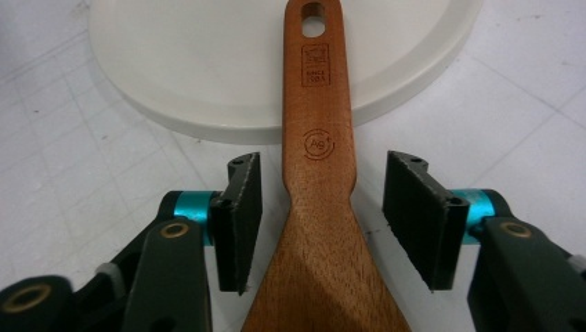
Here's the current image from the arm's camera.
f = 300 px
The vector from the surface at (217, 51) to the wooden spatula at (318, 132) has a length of 3 inches.
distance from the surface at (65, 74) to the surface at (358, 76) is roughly 6 inches
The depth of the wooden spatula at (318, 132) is 4 inches.
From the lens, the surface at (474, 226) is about 3 inches away.
